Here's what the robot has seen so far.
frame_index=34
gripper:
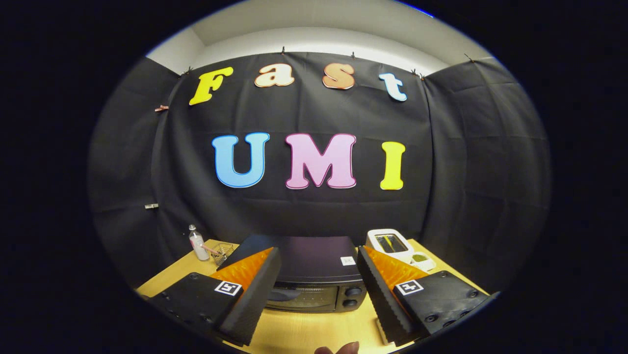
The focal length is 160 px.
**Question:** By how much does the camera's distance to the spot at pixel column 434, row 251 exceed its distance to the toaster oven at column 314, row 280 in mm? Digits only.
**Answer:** 537

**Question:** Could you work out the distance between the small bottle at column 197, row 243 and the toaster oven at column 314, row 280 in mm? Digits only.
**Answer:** 508

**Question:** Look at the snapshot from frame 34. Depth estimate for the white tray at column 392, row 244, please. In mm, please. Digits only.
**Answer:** 436

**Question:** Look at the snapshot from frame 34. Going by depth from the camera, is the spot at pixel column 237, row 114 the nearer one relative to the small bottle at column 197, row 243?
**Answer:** no

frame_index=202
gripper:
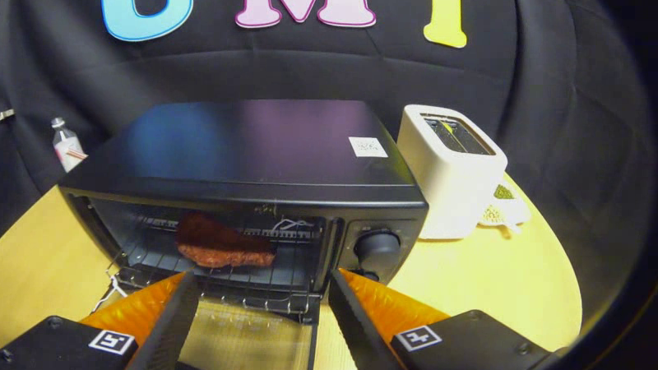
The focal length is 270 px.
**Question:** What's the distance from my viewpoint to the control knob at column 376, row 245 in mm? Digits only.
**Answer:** 189

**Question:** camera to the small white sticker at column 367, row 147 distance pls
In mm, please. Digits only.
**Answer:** 232

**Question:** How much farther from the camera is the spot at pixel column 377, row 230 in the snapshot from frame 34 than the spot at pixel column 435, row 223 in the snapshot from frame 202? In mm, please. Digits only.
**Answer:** 173

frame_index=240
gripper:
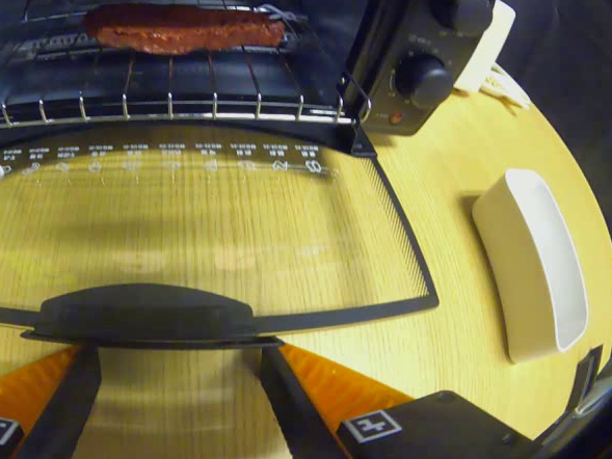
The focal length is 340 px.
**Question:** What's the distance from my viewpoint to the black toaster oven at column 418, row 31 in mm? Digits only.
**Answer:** 157

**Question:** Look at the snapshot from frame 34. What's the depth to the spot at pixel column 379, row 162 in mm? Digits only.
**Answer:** 815

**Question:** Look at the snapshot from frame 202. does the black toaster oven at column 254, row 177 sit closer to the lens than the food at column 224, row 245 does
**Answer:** yes

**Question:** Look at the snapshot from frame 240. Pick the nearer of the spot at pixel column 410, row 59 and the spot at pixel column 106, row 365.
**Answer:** spot at pixel column 106, row 365

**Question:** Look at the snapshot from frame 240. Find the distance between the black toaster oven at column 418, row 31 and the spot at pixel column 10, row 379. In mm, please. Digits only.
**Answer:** 269

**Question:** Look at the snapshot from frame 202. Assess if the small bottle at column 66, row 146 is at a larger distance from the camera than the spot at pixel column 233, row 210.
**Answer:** yes

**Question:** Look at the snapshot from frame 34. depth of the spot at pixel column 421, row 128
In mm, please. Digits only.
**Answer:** 853

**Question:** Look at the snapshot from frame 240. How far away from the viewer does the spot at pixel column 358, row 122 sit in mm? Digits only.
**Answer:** 220

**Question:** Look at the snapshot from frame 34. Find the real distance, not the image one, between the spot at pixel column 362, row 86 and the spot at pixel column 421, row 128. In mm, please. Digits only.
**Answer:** 493

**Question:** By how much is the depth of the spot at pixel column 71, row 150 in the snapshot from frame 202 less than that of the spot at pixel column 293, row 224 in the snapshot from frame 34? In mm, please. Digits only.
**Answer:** 427

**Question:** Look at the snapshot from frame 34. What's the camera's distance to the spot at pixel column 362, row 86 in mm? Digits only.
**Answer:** 792

